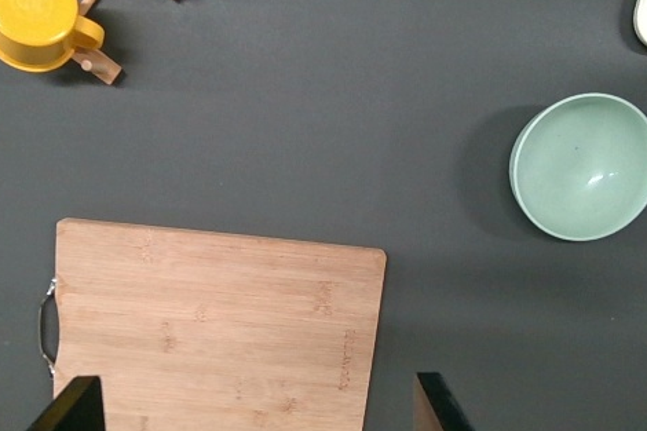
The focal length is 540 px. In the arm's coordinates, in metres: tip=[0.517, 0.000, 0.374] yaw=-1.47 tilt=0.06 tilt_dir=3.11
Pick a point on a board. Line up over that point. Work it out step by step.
Board: at (227, 344)
Spot straight below the gripper: (287, 212)
Gap right in the image ≈ -0.064 m
Gap up in the image ≈ -0.137 m
Image right, in the arm's axes = (cos(yaw), sin(yaw)) = (cos(-1.47), sin(-1.47)) = (0.101, -0.995)
Image up, in the arm's axes = (-sin(yaw), cos(yaw)) = (0.995, 0.101)
Move = gap right * image right + gap up * image up = -0.064 * (0.101, -0.995) + (-0.137) * (0.995, 0.101) = (-0.143, 0.050) m
Target = tip + move = (0.517, 0.000) + (-0.143, 0.050) = (0.374, 0.050) m
Length of the move = sqrt((-0.143)^2 + 0.050^2) = 0.151 m
Lined up already (within 0.02 m)? 0.151 >= 0.02, so no
